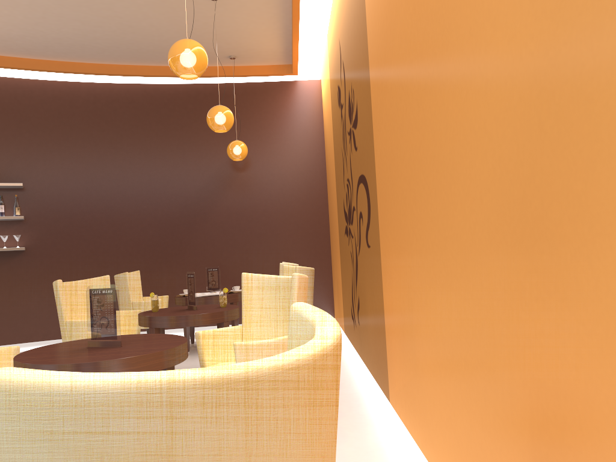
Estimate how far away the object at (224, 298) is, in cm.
479.4
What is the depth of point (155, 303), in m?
4.678
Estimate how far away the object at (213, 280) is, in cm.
667.3
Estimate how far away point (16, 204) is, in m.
7.244
